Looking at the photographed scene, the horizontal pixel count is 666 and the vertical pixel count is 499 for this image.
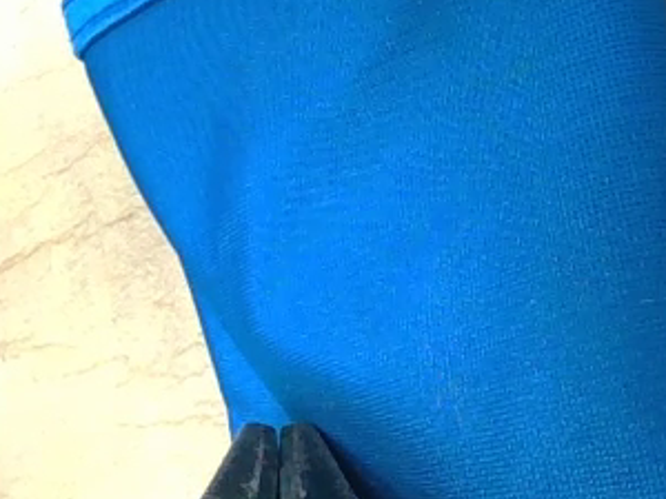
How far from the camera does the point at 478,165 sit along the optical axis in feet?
0.369

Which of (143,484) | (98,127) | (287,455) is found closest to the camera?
(287,455)

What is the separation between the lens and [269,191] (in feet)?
0.416

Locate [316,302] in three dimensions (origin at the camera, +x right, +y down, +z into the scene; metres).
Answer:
(-0.002, 0.007, 0.124)

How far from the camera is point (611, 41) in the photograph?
0.354ft

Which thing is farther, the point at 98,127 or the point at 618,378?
the point at 98,127

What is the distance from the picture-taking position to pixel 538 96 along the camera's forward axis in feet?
0.361

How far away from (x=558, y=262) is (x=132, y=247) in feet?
0.382

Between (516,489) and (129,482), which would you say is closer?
(516,489)

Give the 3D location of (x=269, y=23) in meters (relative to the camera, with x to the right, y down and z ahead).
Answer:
(-0.008, -0.028, 0.123)

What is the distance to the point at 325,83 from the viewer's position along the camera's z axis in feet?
0.396

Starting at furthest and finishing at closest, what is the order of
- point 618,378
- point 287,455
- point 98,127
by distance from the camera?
point 98,127
point 287,455
point 618,378

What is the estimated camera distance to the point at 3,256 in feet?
0.829

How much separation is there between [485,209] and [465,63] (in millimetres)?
17

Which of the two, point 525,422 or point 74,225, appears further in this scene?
point 74,225

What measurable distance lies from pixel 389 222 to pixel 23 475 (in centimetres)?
15.8

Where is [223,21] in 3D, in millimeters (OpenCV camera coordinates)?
(-14, -29, 126)

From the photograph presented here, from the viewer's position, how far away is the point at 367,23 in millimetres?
118

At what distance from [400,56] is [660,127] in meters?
0.030

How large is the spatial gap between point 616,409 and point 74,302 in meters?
0.149

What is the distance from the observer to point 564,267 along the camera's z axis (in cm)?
10.7

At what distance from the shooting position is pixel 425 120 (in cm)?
11.5

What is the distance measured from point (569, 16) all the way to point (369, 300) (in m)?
0.040
